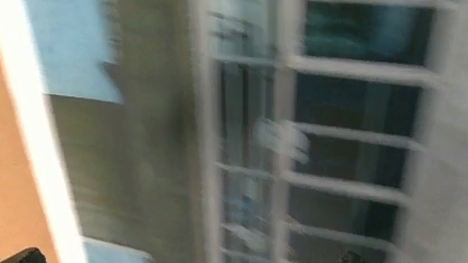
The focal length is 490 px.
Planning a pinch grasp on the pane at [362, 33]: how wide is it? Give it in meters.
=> 0.014 meters or so.
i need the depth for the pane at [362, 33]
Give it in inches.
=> The pane at [362, 33] sits about 4.7 inches away.
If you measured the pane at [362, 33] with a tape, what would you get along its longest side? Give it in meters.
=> I'd say 0.030 meters.
